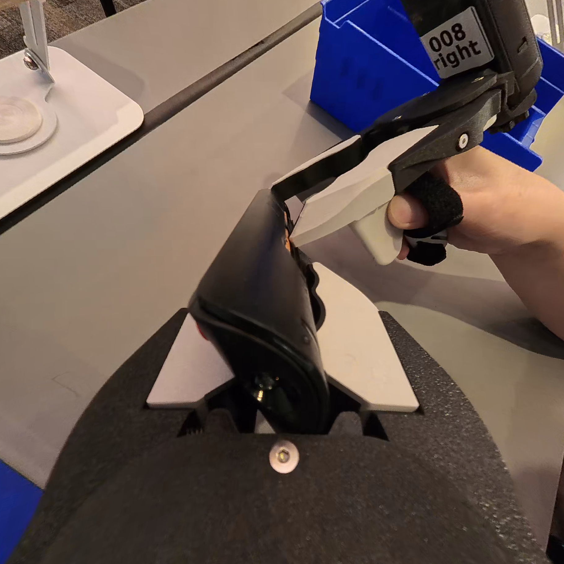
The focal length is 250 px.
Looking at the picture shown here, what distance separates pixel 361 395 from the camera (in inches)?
2.54

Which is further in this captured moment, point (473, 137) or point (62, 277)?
point (62, 277)

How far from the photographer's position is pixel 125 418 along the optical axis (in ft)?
0.19

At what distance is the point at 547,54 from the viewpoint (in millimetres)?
316

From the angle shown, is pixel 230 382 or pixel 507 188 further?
pixel 507 188

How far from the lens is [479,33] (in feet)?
0.43

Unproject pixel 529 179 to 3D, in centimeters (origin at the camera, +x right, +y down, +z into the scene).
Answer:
(16.3, -6.8, 16.0)

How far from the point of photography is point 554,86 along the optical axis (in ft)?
1.09

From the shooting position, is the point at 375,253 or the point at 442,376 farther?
the point at 375,253

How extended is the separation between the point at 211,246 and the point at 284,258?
19.9 centimetres

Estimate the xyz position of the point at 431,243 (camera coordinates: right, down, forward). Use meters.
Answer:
(0.114, -0.029, 0.186)

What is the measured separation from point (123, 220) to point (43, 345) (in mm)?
132

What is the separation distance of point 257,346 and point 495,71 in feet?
0.68

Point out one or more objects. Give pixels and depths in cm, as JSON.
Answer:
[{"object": "grey table", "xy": [151, 210], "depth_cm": 26.7}, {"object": "black remote", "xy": [263, 293], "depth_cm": 5.5}]

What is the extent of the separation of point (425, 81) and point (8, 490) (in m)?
0.50

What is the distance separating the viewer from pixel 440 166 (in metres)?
0.15

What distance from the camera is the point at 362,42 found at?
0.26 metres

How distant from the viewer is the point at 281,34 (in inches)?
15.72
